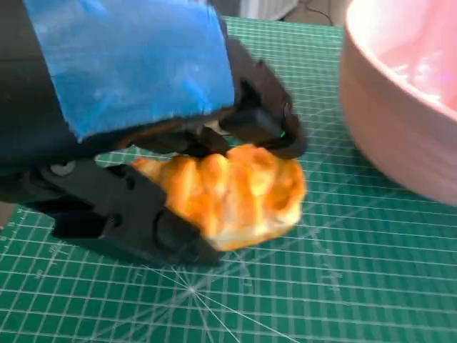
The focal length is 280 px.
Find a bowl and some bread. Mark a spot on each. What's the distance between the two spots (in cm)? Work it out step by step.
Bowl: at (398, 64), depth ≈ 25.1 cm
Bread: at (243, 196), depth ≈ 16.3 cm
Gap across the image ≈ 18.3 cm
Depth gap = 25.1 - 16.3 = 8.8 cm
Straight-line distance = sqrt(gap across the image^2 + depth gap^2) = sqrt(18.3^2 + 8.8^2) = 20.3 cm
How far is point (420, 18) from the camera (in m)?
0.23
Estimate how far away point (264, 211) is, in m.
0.17
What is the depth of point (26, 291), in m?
0.16
